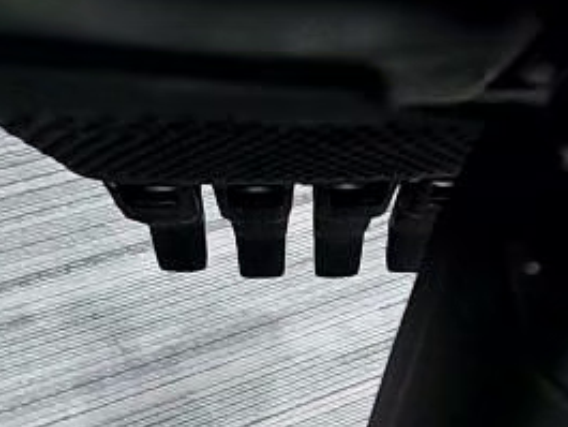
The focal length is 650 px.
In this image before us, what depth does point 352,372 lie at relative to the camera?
2.088 feet

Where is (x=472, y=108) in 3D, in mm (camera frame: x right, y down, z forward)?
(15, -8, 56)

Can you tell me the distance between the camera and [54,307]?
589 millimetres

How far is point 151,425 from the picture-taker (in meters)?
0.576

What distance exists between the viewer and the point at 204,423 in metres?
0.588

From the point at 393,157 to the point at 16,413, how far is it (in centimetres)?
56.7

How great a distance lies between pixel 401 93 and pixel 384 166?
0.080ft

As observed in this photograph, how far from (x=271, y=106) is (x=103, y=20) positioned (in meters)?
0.015

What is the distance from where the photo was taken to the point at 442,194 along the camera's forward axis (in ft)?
0.378

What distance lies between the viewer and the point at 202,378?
60.1cm

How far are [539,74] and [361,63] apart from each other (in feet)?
0.044

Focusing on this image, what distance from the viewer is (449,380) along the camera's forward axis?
4.8 cm

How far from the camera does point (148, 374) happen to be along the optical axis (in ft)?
1.936

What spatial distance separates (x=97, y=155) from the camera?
0.277 feet

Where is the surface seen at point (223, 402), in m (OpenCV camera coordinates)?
(-0.058, 0.179, 0.598)

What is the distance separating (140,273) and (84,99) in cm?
57.2

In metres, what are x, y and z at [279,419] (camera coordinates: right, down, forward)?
(-0.004, 0.198, 0.605)

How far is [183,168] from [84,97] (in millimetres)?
25
